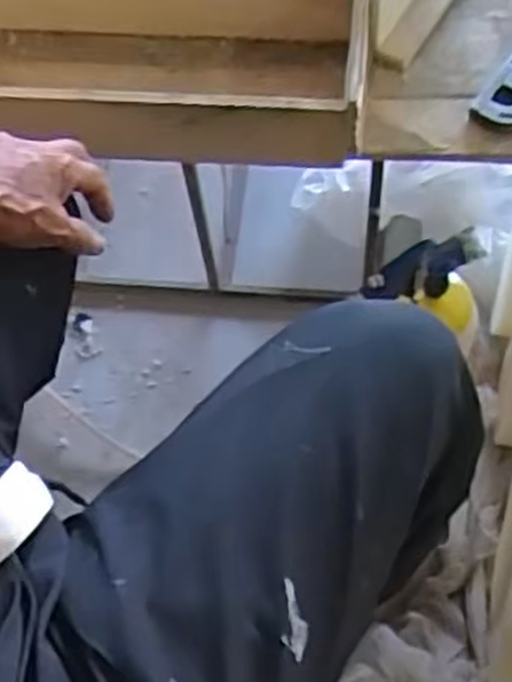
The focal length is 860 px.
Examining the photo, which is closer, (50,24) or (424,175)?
(50,24)

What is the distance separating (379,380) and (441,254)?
17.36 inches

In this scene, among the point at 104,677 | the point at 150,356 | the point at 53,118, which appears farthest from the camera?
the point at 150,356

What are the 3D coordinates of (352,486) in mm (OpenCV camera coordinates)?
(48, 72, 419)

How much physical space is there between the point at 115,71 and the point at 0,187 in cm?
30.6

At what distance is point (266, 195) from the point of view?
3.785 feet

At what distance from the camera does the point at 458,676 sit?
2.672ft

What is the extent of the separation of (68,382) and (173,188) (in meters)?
0.359

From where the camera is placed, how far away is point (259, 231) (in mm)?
1199

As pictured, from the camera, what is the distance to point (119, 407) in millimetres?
1087

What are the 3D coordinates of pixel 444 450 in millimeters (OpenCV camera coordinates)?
(108, 63, 483)

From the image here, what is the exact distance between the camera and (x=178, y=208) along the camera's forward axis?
4.359 feet

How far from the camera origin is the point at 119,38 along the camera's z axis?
0.847 m

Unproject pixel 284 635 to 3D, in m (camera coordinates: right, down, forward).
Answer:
(0.013, 0.137, 0.391)

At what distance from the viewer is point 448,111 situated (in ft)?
2.572

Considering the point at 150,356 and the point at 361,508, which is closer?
the point at 361,508

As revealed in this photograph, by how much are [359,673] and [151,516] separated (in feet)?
1.537

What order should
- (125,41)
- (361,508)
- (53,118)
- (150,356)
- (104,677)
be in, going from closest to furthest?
(104,677) → (361,508) → (53,118) → (125,41) → (150,356)

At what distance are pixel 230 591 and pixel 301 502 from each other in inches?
2.18

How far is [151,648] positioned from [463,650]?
1.891 ft

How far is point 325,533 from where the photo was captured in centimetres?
41.5

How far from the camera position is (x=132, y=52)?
0.842 meters

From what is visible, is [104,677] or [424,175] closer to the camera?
[104,677]
